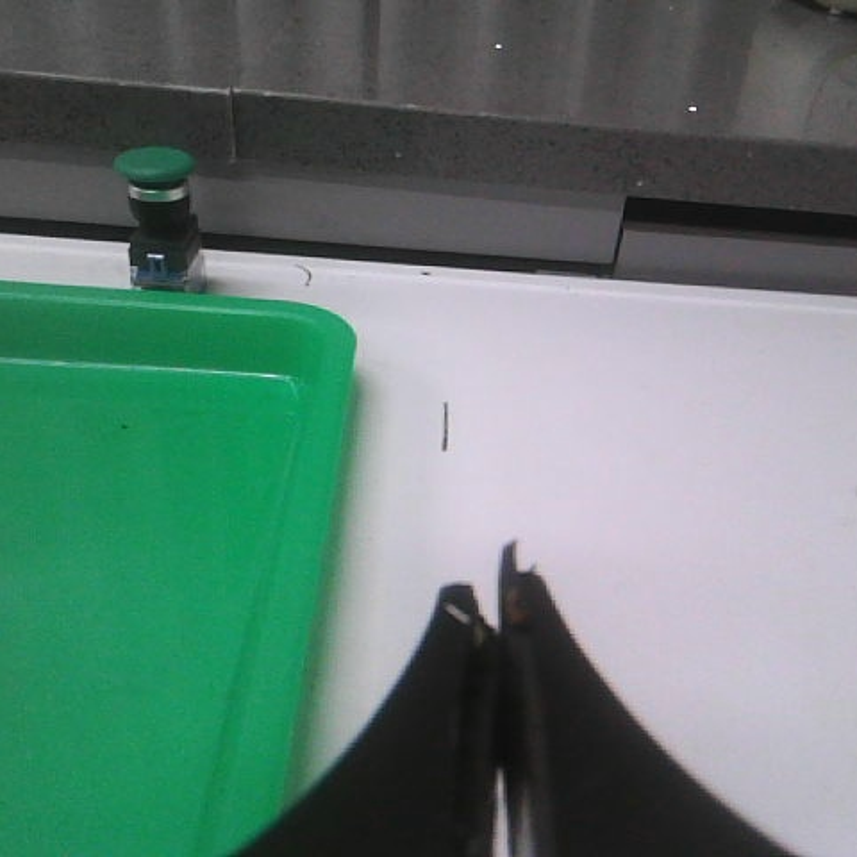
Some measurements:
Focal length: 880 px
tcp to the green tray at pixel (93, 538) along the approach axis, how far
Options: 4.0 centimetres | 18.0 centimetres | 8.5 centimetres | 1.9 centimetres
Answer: 18.0 centimetres
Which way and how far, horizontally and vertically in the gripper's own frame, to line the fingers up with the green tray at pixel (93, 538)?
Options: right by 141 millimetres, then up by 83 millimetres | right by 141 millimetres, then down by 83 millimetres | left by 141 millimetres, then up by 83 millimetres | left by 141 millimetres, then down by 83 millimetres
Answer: left by 141 millimetres, then down by 83 millimetres
